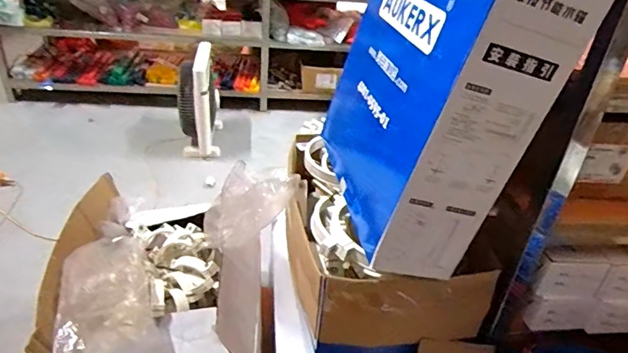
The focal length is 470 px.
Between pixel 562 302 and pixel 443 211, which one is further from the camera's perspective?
pixel 562 302

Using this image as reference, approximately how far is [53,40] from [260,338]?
1.771 meters

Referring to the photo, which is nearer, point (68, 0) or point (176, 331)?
point (176, 331)

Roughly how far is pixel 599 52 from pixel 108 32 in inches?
72.64

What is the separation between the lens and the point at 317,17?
2066 millimetres

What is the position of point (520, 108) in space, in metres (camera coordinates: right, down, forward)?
(0.239, -0.080, 0.542)

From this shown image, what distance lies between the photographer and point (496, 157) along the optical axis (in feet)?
1.900

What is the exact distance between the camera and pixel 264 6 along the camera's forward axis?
1.882 metres

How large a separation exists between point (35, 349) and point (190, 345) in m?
0.219

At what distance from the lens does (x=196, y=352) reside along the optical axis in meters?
0.725

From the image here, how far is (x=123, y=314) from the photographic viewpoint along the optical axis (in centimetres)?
67.8

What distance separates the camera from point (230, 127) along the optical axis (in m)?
1.988

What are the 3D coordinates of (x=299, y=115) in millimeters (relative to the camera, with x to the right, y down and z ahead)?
(-66, -281, 2157)

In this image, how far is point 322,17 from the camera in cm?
208.1

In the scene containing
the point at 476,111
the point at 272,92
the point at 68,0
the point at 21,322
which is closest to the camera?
the point at 476,111

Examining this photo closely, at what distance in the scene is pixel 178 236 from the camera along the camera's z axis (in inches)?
35.33

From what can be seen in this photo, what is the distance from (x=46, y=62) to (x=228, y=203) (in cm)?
149.8

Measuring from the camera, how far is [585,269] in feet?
2.316

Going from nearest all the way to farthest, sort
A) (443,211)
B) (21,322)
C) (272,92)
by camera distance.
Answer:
(443,211) < (21,322) < (272,92)

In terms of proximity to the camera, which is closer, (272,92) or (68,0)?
(68,0)

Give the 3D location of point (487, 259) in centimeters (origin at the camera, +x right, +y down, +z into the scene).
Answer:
(25.6, 12.3, 68.8)

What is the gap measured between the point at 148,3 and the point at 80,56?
452mm

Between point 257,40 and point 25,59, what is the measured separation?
0.959 metres
